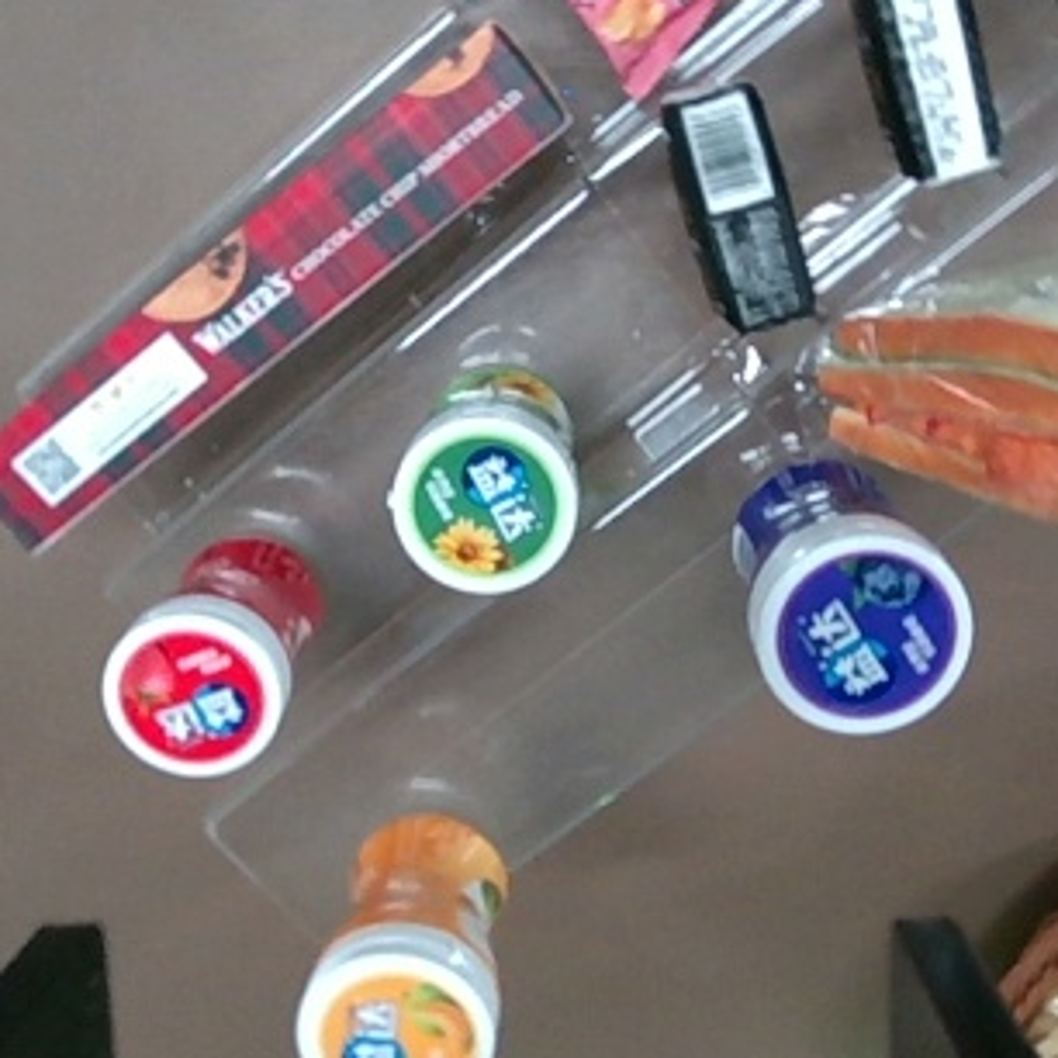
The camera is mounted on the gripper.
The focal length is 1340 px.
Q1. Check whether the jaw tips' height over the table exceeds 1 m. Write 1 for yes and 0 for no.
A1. 0

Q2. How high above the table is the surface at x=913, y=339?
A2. Approx. 0.193 m

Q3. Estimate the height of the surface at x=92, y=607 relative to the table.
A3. Approx. 0.000 m

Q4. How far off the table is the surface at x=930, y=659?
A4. Approx. 0.232 m

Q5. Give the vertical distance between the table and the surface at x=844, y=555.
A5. Approx. 0.231 m

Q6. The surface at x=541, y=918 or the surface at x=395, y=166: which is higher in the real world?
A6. The surface at x=395, y=166

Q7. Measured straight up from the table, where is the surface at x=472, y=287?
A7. Approx. 0.017 m

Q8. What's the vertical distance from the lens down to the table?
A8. Approx. 0.546 m

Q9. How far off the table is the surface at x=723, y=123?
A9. Approx. 0.145 m

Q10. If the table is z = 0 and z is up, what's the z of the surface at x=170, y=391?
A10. Approx. 0.111 m

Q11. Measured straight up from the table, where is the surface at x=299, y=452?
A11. Approx. 0.021 m

